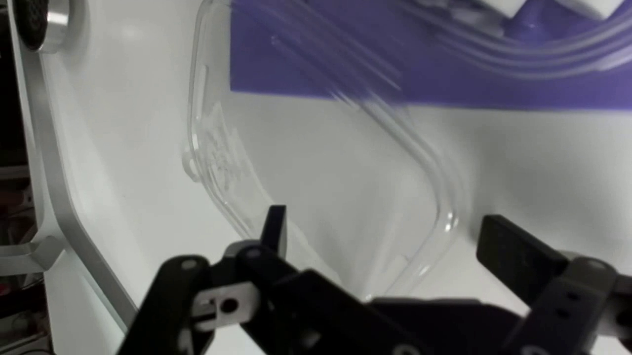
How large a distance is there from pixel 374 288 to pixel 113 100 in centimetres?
30.0

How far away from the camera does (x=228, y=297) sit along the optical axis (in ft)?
0.369

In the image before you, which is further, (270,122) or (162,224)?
(162,224)

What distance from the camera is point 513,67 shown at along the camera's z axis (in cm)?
14.7

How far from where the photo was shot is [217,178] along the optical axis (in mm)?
270

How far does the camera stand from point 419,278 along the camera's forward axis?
0.187 meters

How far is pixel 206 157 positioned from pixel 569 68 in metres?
0.227

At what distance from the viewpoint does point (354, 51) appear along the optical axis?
0.613 feet

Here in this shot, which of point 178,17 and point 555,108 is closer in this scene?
point 555,108

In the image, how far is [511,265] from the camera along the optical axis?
0.136 metres

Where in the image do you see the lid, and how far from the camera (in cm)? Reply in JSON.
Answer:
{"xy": [321, 158], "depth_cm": 21.1}

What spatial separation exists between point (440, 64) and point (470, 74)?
1.4 centimetres

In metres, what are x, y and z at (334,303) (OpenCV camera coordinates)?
(0.004, 0.030, 0.086)

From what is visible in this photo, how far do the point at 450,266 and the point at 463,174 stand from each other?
46mm

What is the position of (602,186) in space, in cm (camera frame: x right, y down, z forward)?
(10.8, 0.3, 13.7)

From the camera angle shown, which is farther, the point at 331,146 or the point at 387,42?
the point at 331,146

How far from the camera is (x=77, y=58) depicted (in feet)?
1.237

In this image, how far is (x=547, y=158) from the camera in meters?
0.146
